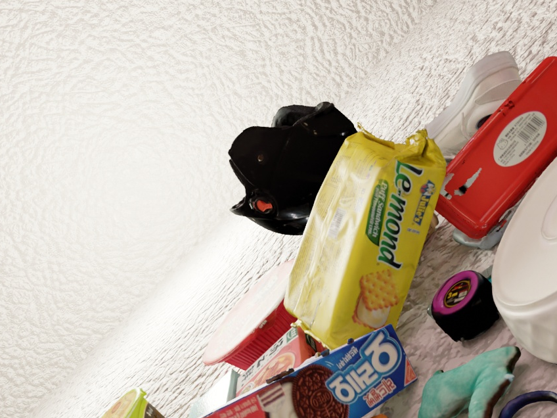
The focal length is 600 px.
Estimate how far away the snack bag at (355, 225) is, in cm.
62.6
